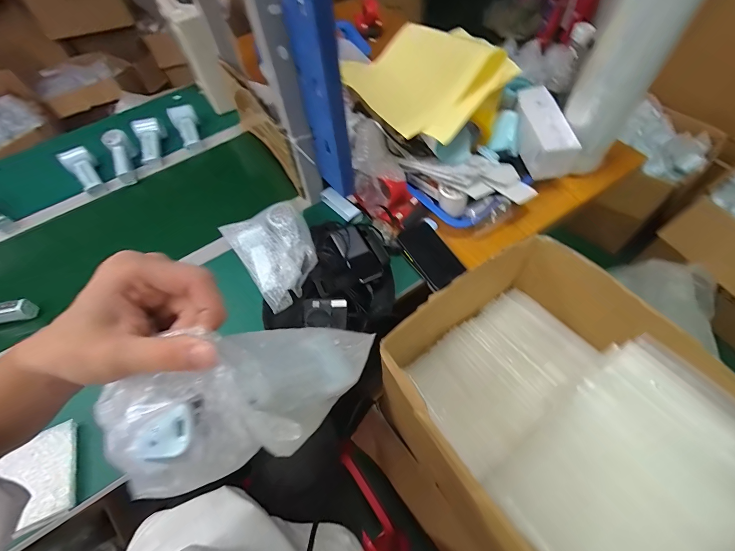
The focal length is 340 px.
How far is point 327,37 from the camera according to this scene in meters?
0.45

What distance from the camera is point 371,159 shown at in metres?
0.70

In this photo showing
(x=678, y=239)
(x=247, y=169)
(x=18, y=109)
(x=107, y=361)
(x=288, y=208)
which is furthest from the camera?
(x=18, y=109)

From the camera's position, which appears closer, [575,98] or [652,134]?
[575,98]

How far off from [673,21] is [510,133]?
28.2 cm

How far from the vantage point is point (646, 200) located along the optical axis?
1266 millimetres

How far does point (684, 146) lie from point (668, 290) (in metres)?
0.64

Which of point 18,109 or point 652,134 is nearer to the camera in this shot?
point 652,134

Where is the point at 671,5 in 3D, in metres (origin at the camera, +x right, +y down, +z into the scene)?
(0.449, -0.400, 0.504)

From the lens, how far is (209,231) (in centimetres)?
98.7

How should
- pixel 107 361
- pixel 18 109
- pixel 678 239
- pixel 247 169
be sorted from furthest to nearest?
pixel 18 109, pixel 678 239, pixel 247 169, pixel 107 361

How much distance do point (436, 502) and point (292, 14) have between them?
0.98 meters

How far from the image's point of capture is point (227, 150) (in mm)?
919

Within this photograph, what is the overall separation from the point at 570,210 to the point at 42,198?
125.5 centimetres

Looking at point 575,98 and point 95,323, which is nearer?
point 95,323

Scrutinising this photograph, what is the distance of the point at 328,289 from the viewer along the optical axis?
0.59m

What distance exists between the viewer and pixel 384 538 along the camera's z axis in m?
0.80

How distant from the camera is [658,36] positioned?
53.6 centimetres

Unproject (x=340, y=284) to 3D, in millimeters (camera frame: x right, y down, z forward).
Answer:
(-47, 16, 587)

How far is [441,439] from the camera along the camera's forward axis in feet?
1.41

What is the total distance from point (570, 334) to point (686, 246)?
0.93 meters

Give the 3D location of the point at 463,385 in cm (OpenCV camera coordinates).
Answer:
(18.4, 21.1, 65.6)

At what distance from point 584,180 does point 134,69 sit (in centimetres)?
252.7
